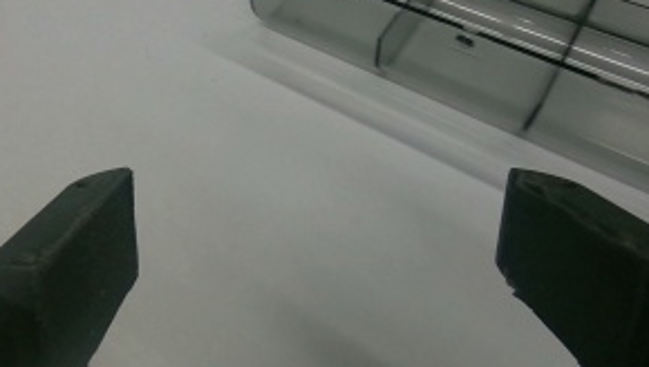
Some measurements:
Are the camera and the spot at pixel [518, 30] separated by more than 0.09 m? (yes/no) yes
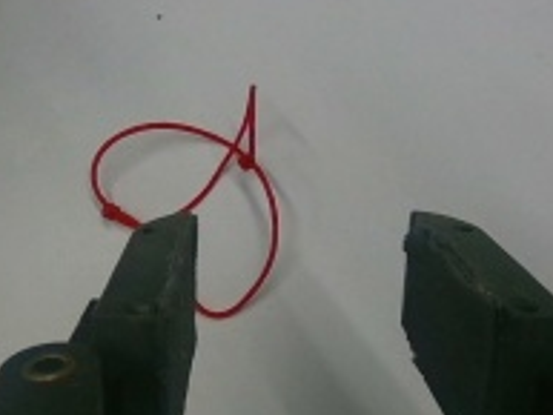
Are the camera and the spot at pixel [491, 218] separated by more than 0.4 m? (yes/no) no
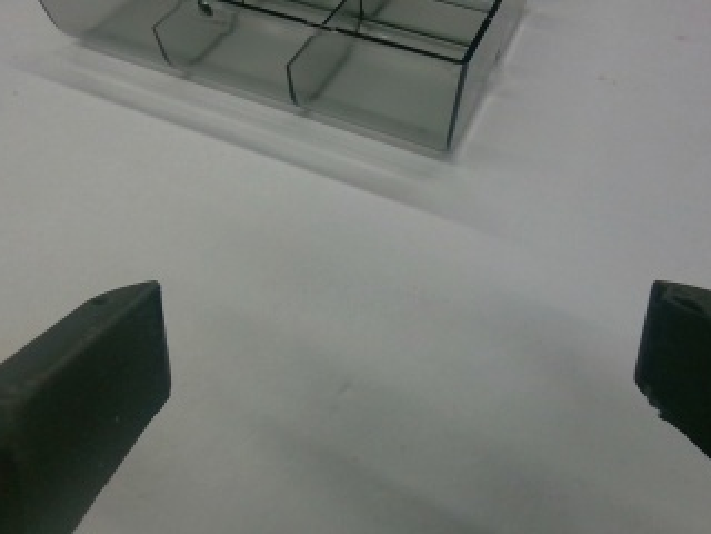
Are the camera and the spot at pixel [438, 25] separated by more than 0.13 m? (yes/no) yes
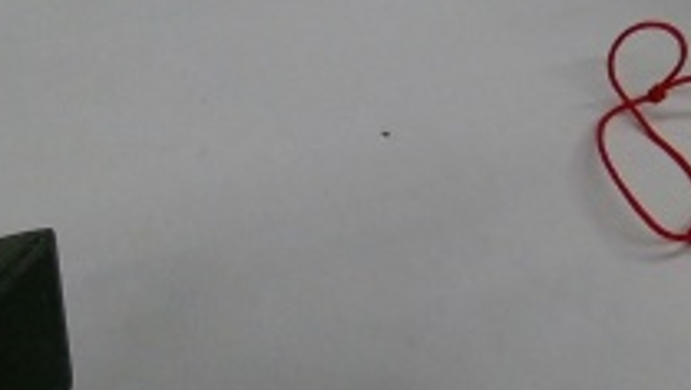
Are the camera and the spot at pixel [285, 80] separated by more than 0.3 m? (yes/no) no
